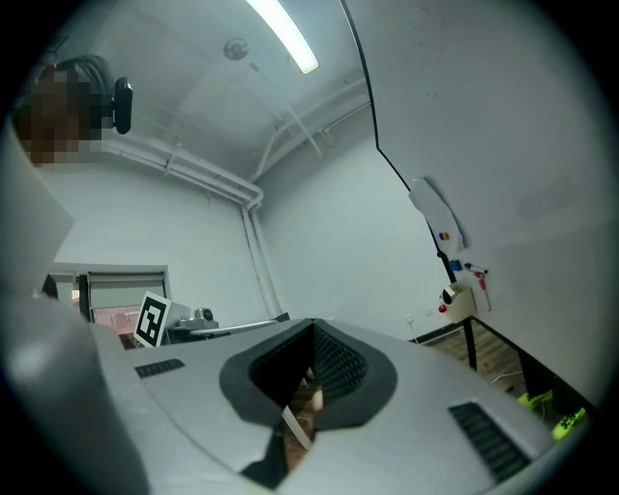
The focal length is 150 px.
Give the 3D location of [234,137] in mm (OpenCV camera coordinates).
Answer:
(-1172, -1709, 1810)

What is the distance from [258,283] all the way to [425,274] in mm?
2099

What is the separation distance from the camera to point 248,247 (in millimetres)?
2061

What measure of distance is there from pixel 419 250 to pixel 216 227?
99.06 inches

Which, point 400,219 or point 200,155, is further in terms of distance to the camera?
point 200,155

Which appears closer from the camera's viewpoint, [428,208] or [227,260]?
[428,208]

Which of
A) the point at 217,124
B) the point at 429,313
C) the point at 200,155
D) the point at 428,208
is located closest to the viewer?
the point at 428,208

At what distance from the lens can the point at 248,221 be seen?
2.205 meters

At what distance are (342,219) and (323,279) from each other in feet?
2.767

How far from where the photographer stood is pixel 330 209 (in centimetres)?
198.8

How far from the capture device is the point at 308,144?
2.266 meters

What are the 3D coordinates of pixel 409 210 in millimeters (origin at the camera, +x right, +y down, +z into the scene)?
(1192, -449, 1533)

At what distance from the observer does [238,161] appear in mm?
2260

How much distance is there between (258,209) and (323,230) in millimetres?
1383

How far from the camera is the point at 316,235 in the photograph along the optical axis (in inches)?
80.47

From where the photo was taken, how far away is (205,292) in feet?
4.178

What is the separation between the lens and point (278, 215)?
238.7 centimetres

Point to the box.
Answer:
(460, 303)
